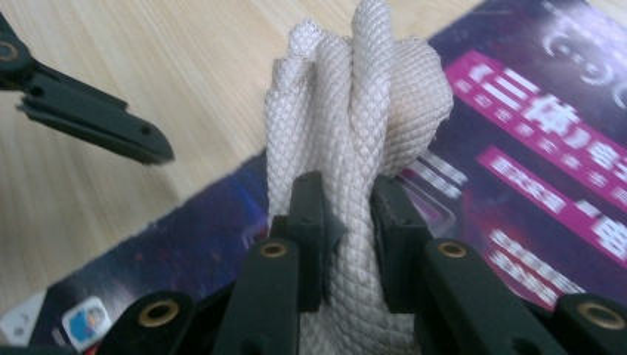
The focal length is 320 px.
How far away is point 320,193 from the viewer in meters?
0.082

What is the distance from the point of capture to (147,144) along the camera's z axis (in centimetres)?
10.0

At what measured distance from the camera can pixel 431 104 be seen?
9.3 cm

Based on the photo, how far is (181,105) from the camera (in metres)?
0.147

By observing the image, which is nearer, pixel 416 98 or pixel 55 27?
pixel 416 98

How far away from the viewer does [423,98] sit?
9.3cm

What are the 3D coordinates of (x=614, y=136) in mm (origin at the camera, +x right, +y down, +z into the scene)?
(115, -15, 122)

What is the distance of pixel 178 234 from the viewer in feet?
0.376

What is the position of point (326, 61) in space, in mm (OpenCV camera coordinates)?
(4, -34, 95)

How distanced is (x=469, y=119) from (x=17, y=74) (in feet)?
0.483

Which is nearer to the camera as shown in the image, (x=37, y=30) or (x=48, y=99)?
(x=48, y=99)

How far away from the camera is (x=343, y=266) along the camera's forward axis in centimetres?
7.4

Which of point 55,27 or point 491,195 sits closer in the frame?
point 491,195

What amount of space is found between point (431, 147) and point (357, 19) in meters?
0.055

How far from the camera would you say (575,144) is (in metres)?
0.121

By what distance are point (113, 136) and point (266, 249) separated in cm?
6.5

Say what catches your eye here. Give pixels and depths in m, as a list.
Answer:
- white cloth (355, 111): 0.085 m
